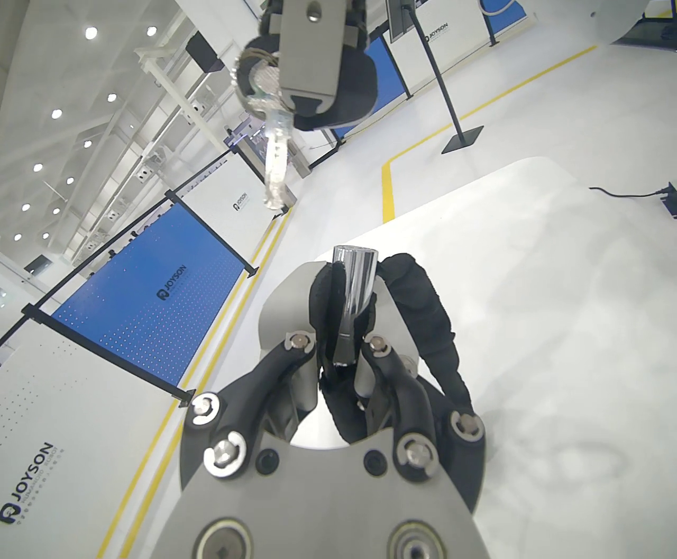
Query: Find the depth of pixel column 74, row 483. Use a full sentence.
Result: The distance from the camera to pixel column 74, row 483 is 53.2 inches.
Query: At what distance from the camera does the chrome cylinder at pixel column 356, row 289 appear? Use a full sentence.
Result: From where the picture was taken, the chrome cylinder at pixel column 356, row 289 is about 3.9 inches away.
Query: Which is the closer of the two, pixel column 169, row 61 or pixel column 375, row 282? Use a full sentence.
Result: The nearer to the camera, of pixel column 169, row 61 and pixel column 375, row 282, is pixel column 375, row 282.
